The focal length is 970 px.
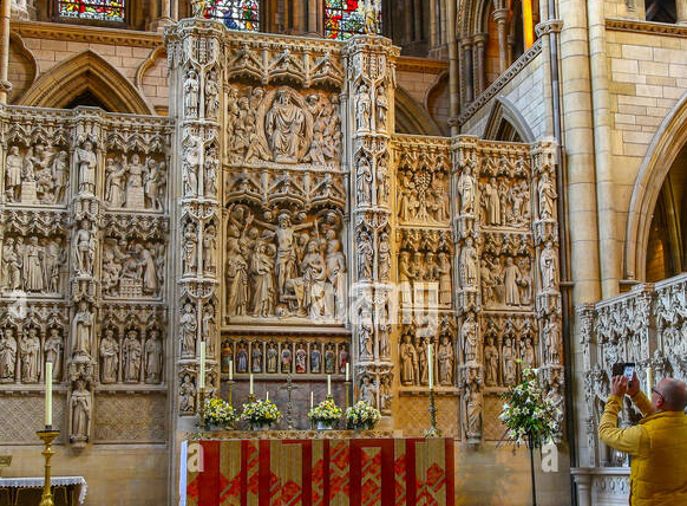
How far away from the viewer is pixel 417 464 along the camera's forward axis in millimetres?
11193

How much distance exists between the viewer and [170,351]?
14.4 meters

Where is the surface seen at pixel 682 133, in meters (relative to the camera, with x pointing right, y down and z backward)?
(5.60, -1.95, -16.13)

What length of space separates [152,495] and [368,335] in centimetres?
401

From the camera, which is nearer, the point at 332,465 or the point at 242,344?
the point at 332,465

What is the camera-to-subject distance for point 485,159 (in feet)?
53.1

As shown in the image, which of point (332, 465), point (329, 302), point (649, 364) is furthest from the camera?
point (329, 302)

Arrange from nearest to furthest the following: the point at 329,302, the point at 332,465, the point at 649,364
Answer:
the point at 332,465, the point at 649,364, the point at 329,302

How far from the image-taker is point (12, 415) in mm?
13711

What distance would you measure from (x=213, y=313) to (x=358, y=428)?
2.88m

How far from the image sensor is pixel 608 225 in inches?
610

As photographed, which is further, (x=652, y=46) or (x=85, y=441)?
(x=652, y=46)

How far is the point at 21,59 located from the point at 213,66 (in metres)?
6.64

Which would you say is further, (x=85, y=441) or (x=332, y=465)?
(x=85, y=441)

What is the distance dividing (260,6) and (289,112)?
7.64 m

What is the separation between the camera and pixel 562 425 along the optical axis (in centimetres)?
1509

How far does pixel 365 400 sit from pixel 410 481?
3.36m

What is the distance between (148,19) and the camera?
21.8 meters

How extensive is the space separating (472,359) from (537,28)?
577cm

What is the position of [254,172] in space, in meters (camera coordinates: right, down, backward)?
(-1.40, -1.24, -15.60)

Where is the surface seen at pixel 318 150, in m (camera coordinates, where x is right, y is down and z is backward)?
(-0.40, -1.61, -15.97)

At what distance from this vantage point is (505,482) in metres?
14.9

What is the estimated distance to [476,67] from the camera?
2101 centimetres
